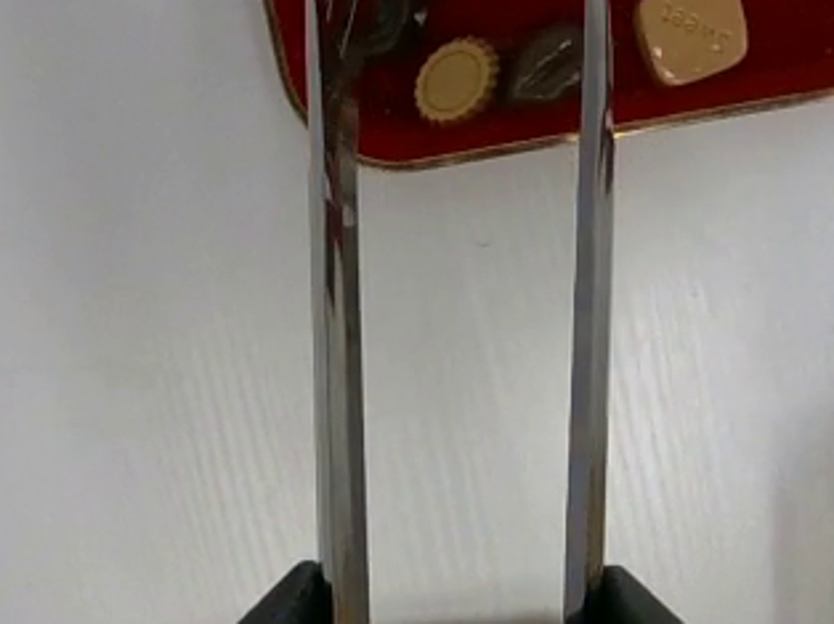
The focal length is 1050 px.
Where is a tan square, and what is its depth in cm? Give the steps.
Position in the image: (689, 22)
Endpoints: (640, 46), (741, 12)
Size in pixels = sqrt((741 - 640)^2 + (46 - 12)^2) = 107 px
True size: about 2.6 cm
Depth = focal length * true size / size in pixels = 1050 * 2.6 / 107 = 25.5 cm
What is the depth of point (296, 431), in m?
0.31
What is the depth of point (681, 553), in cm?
31.9
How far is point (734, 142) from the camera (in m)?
0.28
